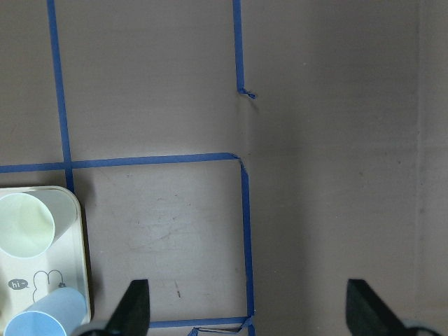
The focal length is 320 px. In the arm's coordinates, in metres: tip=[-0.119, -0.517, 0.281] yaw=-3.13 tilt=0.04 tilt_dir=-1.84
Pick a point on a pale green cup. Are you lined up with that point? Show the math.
Pale green cup: pixel (24, 224)
Where the gripper would land: (234, 195)
Offset right in the image: about -0.281 m
Offset up in the image: about -0.031 m
Image right, in the arm's axes = (cos(yaw), sin(yaw)) = (cos(-3.13), sin(-3.13)) = (-1.000, -0.012)
Image up, in the arm's axes = (-sin(yaw), cos(yaw)) = (0.012, -1.000)
Move = offset right * image right + offset up * image up = -0.281 * (-1.000, -0.012) + (-0.031) * (0.012, -1.000) = (0.281, 0.034) m
Target = tip + move = (-0.119, -0.517) + (0.281, 0.034) = (0.162, -0.483) m
Distance to move = sqrt(0.281^2 + 0.034^2) = 0.283 m
Lined up (within 0.02 m)? 0.283 >= 0.02, so no
